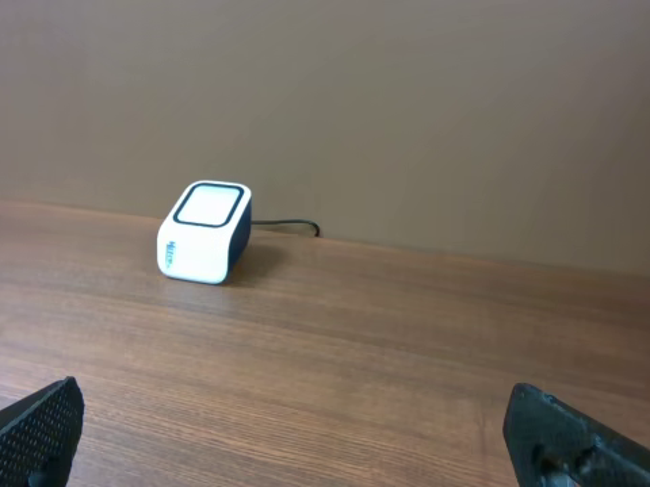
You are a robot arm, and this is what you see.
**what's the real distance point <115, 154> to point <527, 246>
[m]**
about 0.606 m

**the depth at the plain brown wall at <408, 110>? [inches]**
about 21.9 in

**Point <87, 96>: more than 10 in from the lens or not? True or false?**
true

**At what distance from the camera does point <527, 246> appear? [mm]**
about 602 mm

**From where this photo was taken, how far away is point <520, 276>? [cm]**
about 56.5 cm

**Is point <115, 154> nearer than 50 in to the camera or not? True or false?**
true

